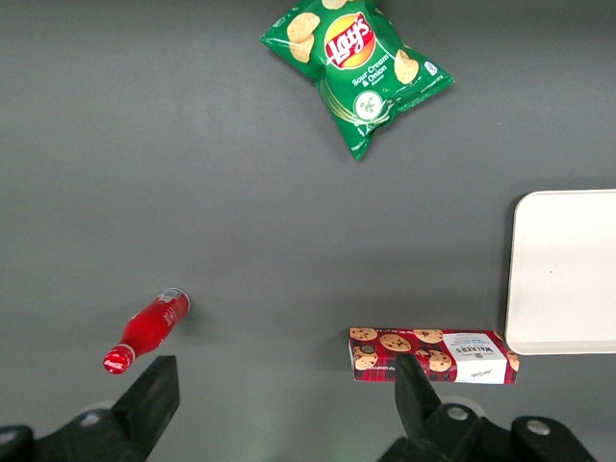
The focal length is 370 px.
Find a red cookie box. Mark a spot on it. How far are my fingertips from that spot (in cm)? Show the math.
Where the fingertips would meet: pixel (283, 355), depth ≈ 16.3 cm
Red cookie box: pixel (469, 356), depth ≈ 54.1 cm
Ahead = object depth - fingertip depth = 54.1 - 16.3 = 37.8 cm
Right of the fingertips ≈ 24.3 cm
Down from the fingertips ≈ 12.3 cm
Distance = sqrt(ahead^2 + right^2 + down^2) = sqrt(37.8^2 + 24.3^2 + 12.3^2) = 46.6 cm
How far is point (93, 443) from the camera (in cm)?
9.2
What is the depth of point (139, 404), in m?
0.116
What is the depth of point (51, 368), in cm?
61.0
